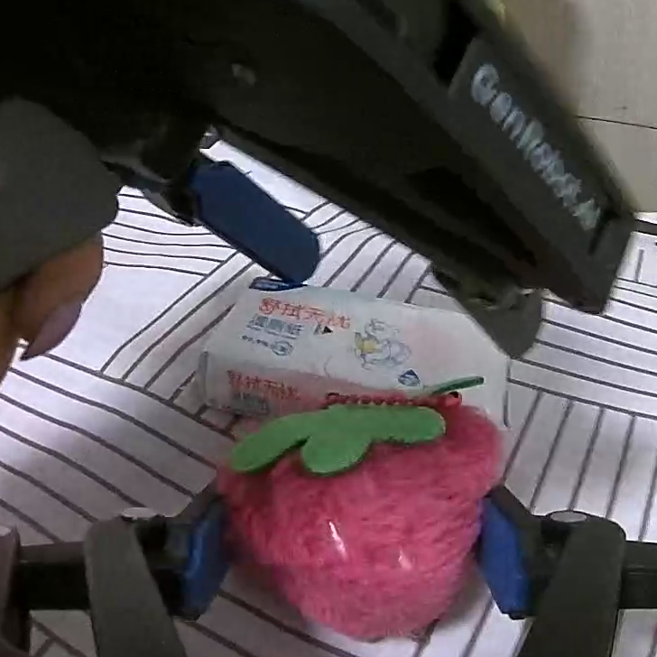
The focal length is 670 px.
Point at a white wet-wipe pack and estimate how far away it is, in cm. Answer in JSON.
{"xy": [335, 358], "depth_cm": 17.9}
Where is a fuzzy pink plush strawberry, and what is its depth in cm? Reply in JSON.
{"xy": [362, 543], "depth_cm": 11.4}
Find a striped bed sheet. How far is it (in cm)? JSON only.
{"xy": [651, 399], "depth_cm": 19.4}
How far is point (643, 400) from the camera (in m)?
0.193
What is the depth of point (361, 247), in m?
0.264
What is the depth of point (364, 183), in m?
0.101
